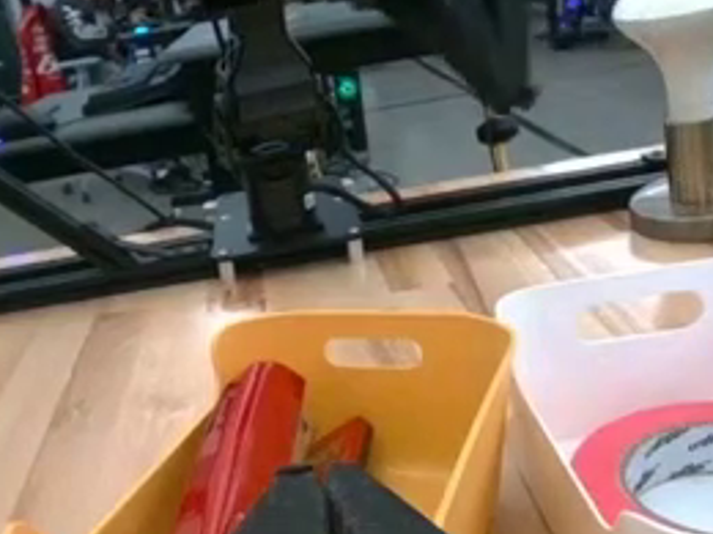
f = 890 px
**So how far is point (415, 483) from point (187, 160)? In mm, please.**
857 millimetres

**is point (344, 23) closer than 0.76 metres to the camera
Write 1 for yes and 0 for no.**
0

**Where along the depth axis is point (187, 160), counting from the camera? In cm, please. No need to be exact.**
119 centimetres

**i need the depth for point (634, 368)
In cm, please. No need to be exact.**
42 centimetres

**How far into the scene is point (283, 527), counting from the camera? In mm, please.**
83 millimetres

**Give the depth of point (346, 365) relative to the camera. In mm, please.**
420 millimetres

